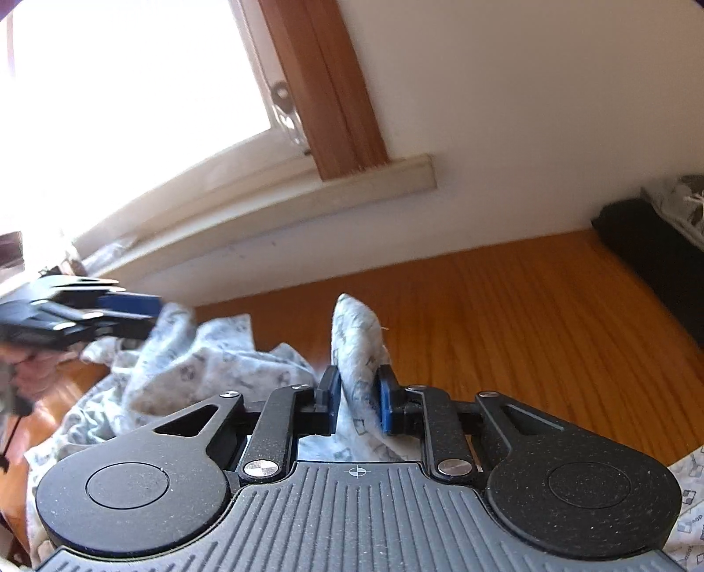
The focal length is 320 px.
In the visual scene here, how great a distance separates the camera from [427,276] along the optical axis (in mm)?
342

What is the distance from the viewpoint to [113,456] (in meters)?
0.05

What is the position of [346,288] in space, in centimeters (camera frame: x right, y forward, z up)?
(-0.8, 37.2, 1.3)

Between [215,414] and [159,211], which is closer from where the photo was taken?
[215,414]

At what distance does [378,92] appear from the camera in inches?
12.59

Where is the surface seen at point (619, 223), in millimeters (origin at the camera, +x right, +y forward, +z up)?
(288, 269, 83)

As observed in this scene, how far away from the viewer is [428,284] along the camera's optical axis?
12.96 inches

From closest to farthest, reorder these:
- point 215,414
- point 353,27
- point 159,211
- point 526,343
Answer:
1. point 215,414
2. point 526,343
3. point 353,27
4. point 159,211

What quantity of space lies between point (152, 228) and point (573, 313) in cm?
59.0

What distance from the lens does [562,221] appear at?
0.32m

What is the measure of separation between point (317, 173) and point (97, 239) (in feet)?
1.62

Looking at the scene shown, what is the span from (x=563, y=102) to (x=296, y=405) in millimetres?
425

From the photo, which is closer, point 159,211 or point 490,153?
point 490,153

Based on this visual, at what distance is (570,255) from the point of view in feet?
0.96

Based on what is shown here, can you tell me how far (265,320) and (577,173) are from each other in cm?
40.4

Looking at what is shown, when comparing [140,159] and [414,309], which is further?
[140,159]

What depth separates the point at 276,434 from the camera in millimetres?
70

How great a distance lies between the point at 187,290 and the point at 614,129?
2.063 feet

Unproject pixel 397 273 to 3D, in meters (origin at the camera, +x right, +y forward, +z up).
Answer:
(0.048, 0.363, 0.028)

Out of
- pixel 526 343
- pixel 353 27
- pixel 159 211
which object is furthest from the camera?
pixel 159 211

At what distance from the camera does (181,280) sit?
1.462 feet

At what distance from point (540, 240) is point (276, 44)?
38.4 cm

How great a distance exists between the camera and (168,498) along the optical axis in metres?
0.05
